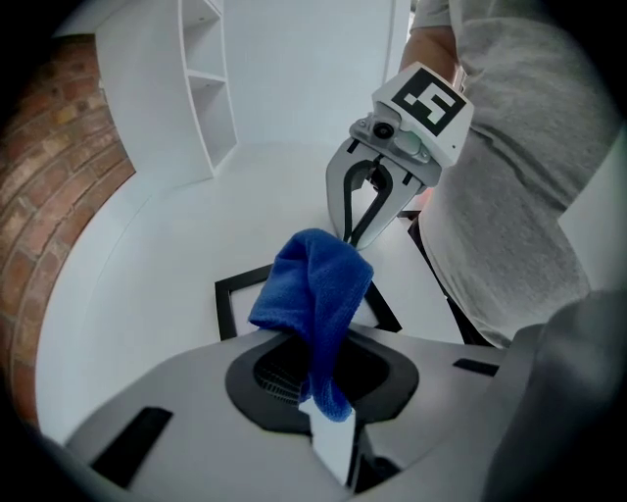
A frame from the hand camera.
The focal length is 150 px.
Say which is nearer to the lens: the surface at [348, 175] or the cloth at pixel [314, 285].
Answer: The cloth at pixel [314, 285]
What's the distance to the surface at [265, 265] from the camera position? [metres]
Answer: Around 0.159 meters
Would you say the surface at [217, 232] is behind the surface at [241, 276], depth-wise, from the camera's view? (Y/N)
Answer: Y
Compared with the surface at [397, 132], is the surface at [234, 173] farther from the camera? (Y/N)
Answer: Y
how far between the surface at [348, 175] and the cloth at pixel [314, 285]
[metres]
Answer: Around 0.109 meters
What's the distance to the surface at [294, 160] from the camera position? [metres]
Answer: Around 0.358 meters
